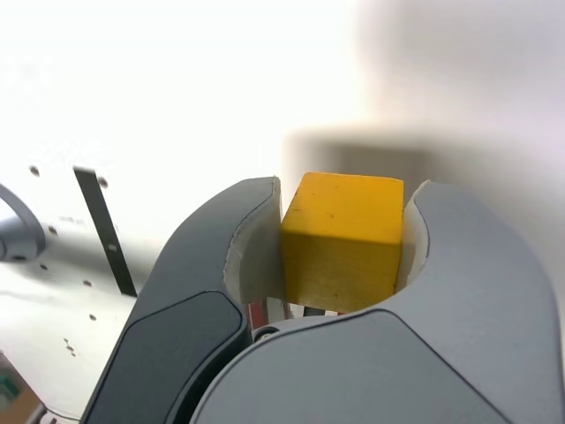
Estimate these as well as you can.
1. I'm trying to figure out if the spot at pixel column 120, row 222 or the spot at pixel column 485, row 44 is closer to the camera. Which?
The spot at pixel column 485, row 44
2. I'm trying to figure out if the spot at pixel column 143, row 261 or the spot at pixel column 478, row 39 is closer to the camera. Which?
The spot at pixel column 478, row 39
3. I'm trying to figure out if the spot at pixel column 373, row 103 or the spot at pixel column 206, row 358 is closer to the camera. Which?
The spot at pixel column 206, row 358
